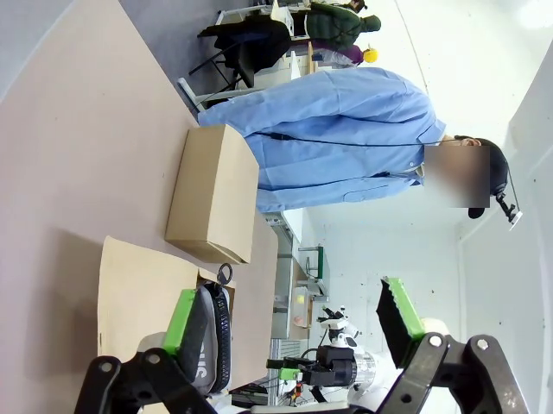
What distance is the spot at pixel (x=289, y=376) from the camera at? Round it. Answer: 58 cm
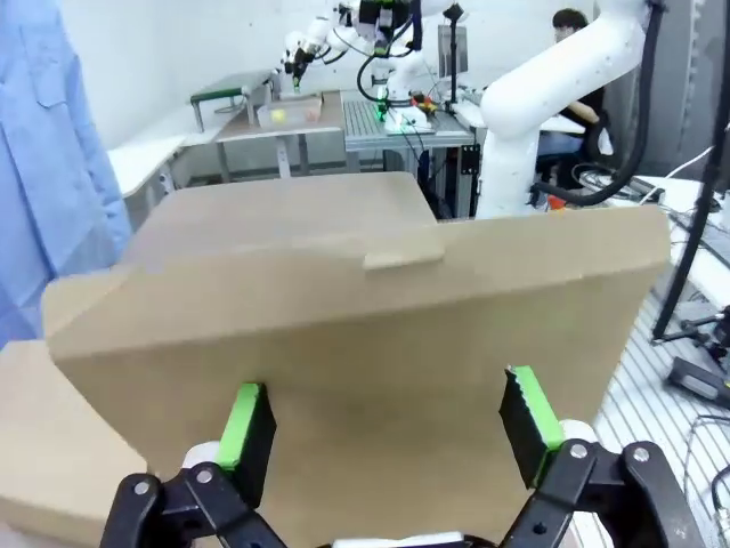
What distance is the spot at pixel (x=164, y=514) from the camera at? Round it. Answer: 8 cm
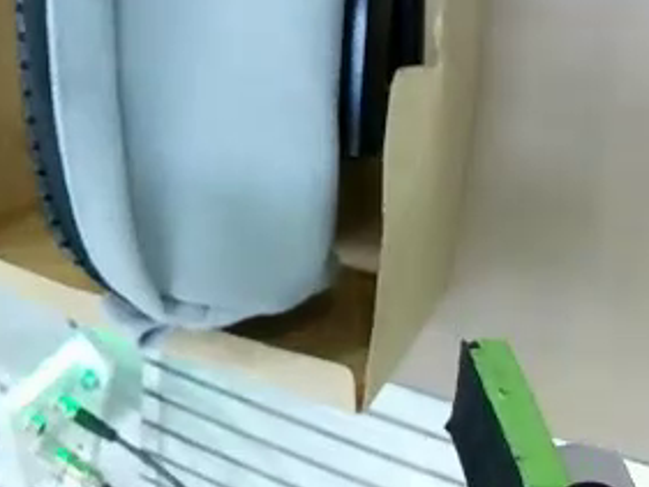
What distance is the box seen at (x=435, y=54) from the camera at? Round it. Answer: 21 cm
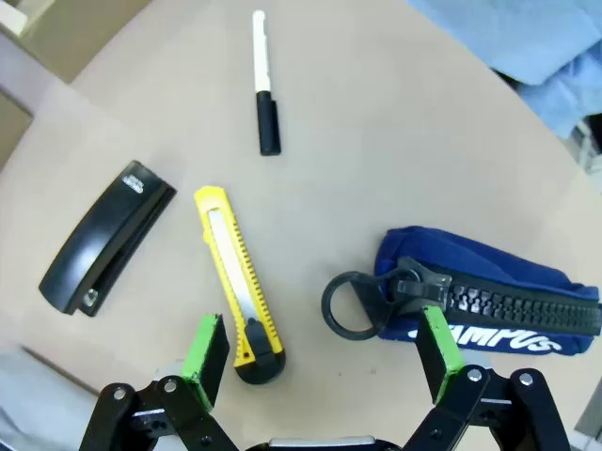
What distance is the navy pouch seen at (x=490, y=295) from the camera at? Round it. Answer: 18 cm
